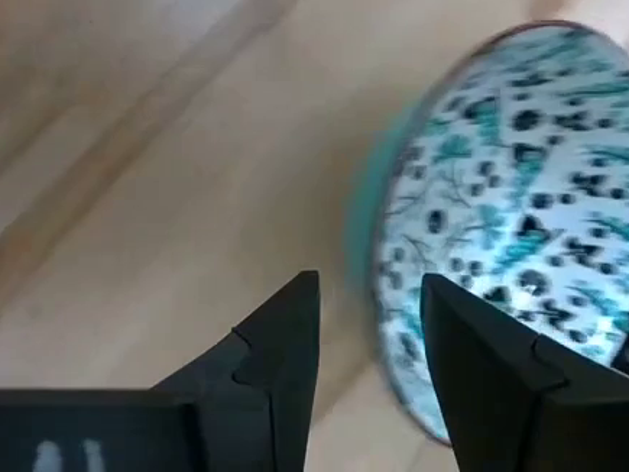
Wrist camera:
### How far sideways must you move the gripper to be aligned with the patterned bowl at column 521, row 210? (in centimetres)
About 6.6 centimetres to the right.

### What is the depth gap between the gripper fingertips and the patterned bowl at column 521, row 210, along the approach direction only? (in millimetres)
86 millimetres ahead.

